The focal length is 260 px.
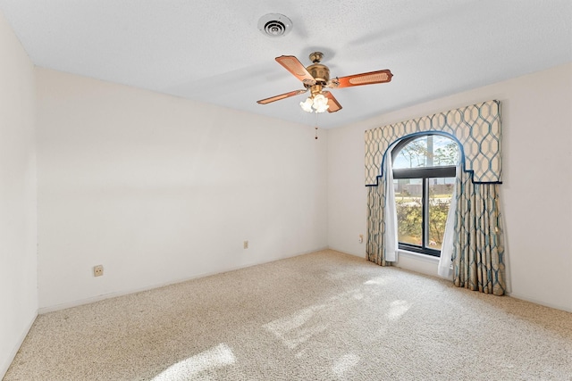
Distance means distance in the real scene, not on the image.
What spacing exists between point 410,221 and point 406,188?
0.49 m

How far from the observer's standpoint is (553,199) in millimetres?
2422

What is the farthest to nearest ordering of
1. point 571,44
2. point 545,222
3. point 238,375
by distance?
point 545,222, point 571,44, point 238,375

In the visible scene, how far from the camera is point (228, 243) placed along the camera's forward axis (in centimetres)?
358

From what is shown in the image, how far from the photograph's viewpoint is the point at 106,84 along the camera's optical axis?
2.68 m

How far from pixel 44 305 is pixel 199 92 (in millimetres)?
2573

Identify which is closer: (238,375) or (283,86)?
(238,375)

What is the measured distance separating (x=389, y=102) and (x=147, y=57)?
2706 mm

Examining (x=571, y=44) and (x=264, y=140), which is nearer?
(x=571, y=44)

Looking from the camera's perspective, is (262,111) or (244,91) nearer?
(244,91)

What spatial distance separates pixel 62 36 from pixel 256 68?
145 centimetres

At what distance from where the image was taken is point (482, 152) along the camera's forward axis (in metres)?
2.81

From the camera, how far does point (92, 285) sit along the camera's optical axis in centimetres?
261

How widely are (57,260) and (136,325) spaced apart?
1042 mm

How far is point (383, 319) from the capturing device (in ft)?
7.39

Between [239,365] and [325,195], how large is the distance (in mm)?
3394

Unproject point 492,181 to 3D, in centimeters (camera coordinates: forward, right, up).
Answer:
(274, 217, 9)

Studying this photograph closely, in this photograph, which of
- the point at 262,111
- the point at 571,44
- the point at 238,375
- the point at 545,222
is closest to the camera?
the point at 238,375

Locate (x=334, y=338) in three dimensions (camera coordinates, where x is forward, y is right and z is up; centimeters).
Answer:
(198, 37, -113)

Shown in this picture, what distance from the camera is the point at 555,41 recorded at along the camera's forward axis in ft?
6.43

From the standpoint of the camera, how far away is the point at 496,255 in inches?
107

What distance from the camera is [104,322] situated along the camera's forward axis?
2.23m

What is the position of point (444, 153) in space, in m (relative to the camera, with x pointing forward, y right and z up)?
(3.40, 2.07, 0.49)
